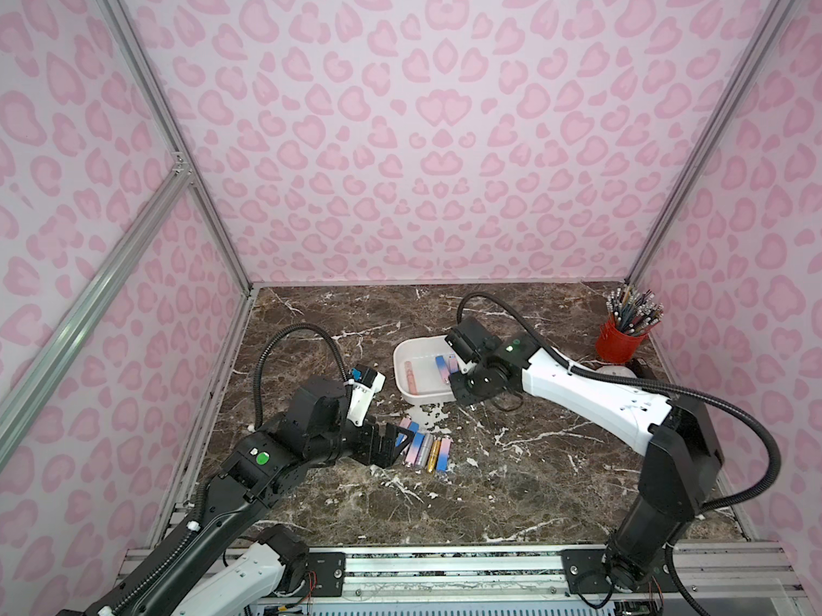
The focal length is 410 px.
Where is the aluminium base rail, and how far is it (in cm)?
(439, 577), 75.9 cm
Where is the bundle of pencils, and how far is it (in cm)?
(636, 312), 92.6 cm
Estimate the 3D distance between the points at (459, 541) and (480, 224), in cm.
77.5
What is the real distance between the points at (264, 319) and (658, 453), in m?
1.016
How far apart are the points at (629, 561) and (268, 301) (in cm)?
105.5
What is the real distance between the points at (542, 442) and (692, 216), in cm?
68.4
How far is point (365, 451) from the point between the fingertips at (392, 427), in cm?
10.7
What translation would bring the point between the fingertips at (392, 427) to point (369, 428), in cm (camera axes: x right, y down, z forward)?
-2.9, -2.7, -10.3
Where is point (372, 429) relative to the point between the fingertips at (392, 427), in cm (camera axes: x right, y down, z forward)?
-2.4, -2.7, -10.7
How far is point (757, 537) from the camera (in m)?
0.832
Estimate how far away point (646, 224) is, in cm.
112.9
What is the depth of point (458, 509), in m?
0.827
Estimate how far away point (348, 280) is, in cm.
127.4
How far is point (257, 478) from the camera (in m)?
0.484
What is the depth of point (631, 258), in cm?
121.5
